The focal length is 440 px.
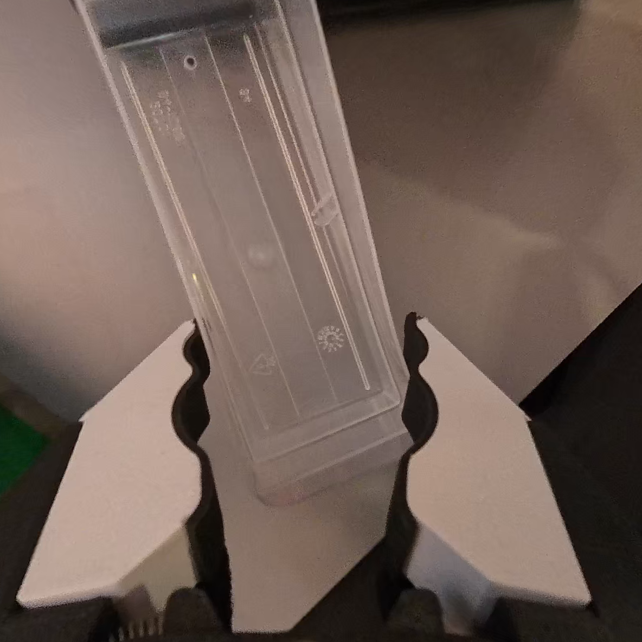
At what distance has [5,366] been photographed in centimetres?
21.3

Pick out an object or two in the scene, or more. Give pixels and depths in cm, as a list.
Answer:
- grey table [519,155]: 25.7 cm

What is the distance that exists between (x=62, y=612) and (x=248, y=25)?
16.6 cm

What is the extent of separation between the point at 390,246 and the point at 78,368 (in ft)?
0.579

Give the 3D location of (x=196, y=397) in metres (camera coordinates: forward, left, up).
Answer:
(0.101, 0.030, -0.019)

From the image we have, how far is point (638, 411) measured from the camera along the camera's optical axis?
0.271 meters

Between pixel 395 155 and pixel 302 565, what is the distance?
0.759ft

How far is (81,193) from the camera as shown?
22.1 centimetres

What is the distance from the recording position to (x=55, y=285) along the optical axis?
0.218 metres

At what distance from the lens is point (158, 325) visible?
225 mm

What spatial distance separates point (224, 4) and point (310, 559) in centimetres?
25.1

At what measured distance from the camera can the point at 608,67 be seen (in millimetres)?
266

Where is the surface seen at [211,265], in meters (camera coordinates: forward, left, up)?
(0.157, 0.040, 0.019)

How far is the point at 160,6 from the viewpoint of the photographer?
14.5cm

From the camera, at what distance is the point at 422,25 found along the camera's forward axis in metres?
0.250
